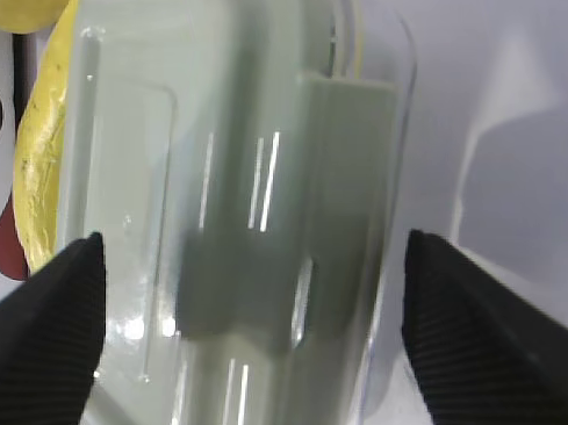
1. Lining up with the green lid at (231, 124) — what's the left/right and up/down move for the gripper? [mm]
To point right at the green lid at (231, 124), I need to shift 3 millimeters left and 35 millimeters up.
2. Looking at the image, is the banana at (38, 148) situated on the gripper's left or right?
Relative to my fingers, the banana at (38, 148) is on my left.
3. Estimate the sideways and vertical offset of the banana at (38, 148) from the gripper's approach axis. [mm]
The sideways and vertical offset from the gripper's axis to the banana at (38, 148) is 90 millimeters left and 29 millimeters down.
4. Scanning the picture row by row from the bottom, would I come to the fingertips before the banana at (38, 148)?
Yes.
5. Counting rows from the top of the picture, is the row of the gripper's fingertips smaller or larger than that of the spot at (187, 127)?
The row number is larger for the gripper's fingertips.
